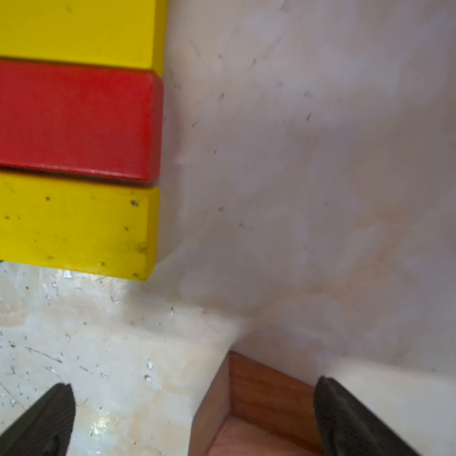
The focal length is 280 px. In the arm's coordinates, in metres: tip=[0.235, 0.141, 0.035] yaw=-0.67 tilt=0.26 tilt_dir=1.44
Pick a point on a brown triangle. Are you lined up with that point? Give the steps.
Brown triangle: pixel (252, 428)
Where the gripper would land: (203, 344)
Gap right in the image: about 0.020 m
Gap up in the image: about -0.009 m
Image right, in the arm's axes = (cos(yaw), sin(yaw)) = (cos(-0.67), sin(-0.67)) = (0.784, -0.621)
Image up, in the arm's axes = (-sin(yaw), cos(yaw)) = (0.621, 0.784)
Move = gap right * image right + gap up * image up = 0.020 * (0.784, -0.621) + (-0.009) * (0.621, 0.784) = (0.010, -0.019) m
Target = tip + move = (0.235, 0.141) + (0.010, -0.019) = (0.245, 0.122) m
Length of the move = sqrt(0.010^2 + (-0.019)^2) = 0.021 m
Lined up (within 0.02 m)? 0.021 >= 0.02, so no
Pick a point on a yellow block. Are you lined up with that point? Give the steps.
Yellow block: pixel (67, 223)
Where the gripper would land: (203, 344)
Gap right in the image: about -0.047 m
Gap up in the image: about 0.052 m
Image right, in the arm's axes = (cos(yaw), sin(yaw)) = (cos(-0.67), sin(-0.67)) = (0.784, -0.621)
Image up, in the arm's axes = (-sin(yaw), cos(yaw)) = (0.621, 0.784)
Move = gap right * image right + gap up * image up = -0.047 * (0.784, -0.621) + 0.052 * (0.621, 0.784) = (-0.005, 0.070) m
Target = tip + move = (0.235, 0.141) + (-0.005, 0.070) = (0.230, 0.211) m
Length of the move = sqrt((-0.005)^2 + 0.070^2) = 0.070 m
Lined up (within 0.02 m)? 0.070 >= 0.02, so no
